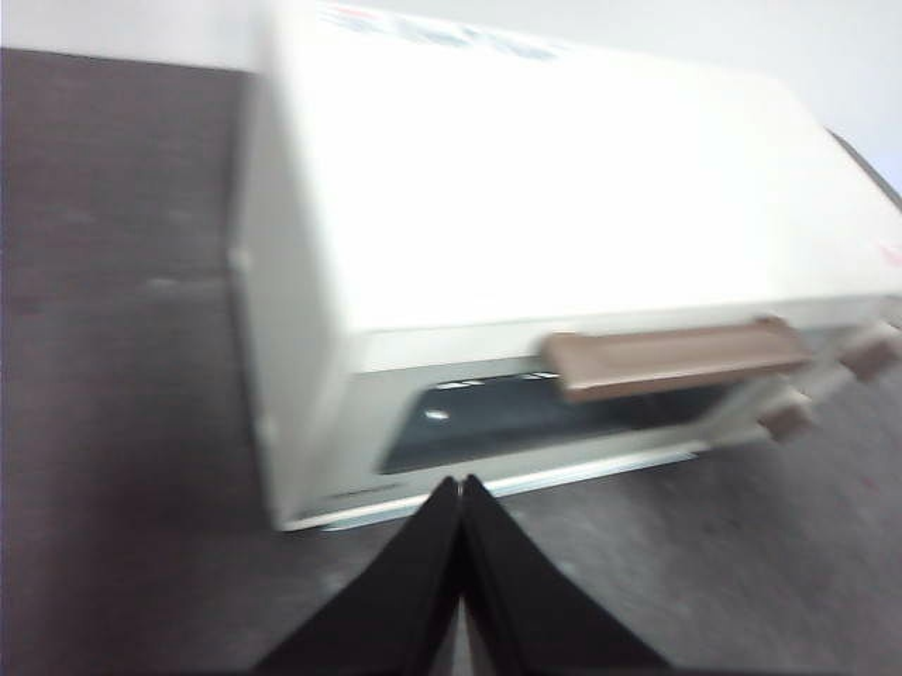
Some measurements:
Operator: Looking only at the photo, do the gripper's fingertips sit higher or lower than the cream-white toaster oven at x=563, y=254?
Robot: Lower.
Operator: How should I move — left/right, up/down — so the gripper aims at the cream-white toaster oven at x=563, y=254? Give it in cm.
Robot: 4.0 cm to the right, then 1.2 cm up.
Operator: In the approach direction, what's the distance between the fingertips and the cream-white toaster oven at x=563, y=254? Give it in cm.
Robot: Approximately 15.1 cm.
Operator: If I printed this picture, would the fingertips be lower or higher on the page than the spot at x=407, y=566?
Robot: Higher.
